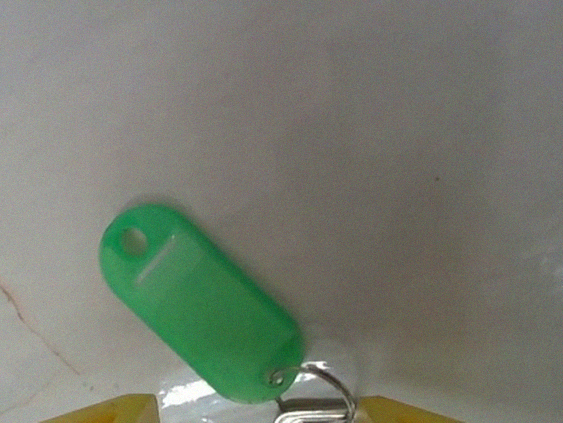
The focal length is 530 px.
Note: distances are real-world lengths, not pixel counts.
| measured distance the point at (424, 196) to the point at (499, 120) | 0.7 inches |
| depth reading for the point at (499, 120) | 3.4 inches |
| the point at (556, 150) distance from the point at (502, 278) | 0.9 inches |
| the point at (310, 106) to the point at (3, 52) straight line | 2.5 inches |
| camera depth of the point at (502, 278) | 3.6 inches |
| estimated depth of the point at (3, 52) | 4.0 inches |
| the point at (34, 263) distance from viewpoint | 4.4 inches |
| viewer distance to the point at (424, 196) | 3.6 inches |
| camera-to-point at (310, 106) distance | 3.6 inches |
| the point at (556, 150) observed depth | 3.4 inches |
